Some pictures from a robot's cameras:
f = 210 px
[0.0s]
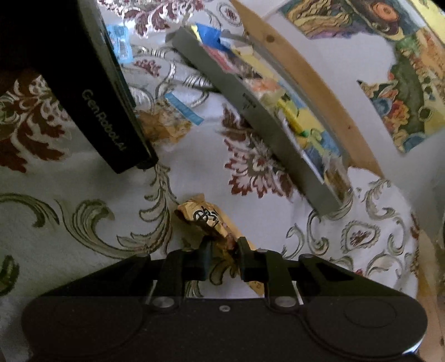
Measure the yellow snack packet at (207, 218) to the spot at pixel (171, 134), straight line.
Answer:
7.6cm.
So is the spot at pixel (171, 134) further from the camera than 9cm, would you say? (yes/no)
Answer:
Yes.
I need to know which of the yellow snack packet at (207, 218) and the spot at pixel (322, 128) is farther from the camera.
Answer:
The spot at pixel (322, 128).
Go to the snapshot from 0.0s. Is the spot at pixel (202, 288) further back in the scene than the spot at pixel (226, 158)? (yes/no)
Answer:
No.
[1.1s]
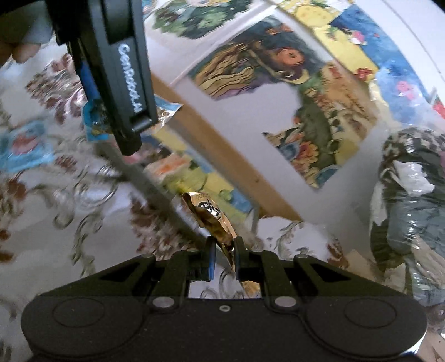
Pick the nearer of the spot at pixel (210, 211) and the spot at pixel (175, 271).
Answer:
The spot at pixel (175, 271).
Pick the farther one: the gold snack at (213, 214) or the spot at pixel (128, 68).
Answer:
The gold snack at (213, 214).
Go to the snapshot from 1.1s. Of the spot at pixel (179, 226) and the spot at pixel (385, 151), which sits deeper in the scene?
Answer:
The spot at pixel (385, 151).
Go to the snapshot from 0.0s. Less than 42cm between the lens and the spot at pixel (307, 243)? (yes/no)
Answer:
Yes.
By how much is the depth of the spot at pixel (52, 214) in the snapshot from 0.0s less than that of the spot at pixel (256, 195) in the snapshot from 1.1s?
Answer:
43.9cm.
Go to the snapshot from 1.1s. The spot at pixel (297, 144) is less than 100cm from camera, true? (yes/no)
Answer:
Yes.
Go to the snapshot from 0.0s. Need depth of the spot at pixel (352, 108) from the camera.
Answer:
43.3cm.
